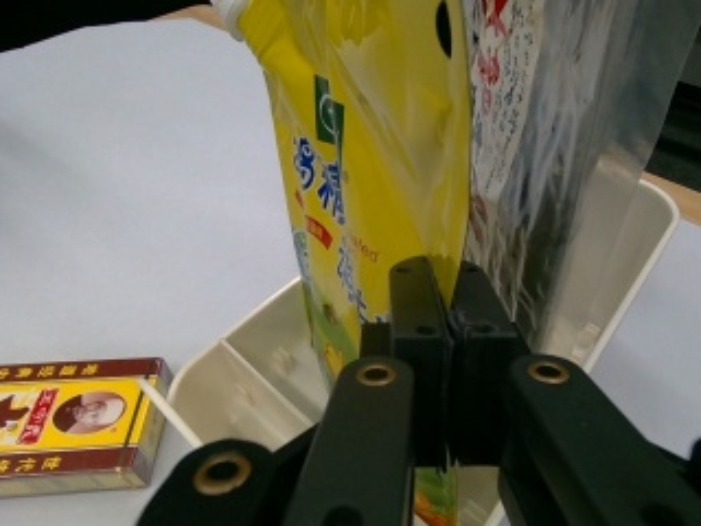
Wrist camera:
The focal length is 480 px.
**Figure out whether pixel (174, 136) or pixel (539, 408) is nearer the camera.**
pixel (539, 408)

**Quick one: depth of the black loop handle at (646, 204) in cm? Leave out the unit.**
can't see any black loop handle

**Give the pixel coordinates of any box.**
(38, 421)

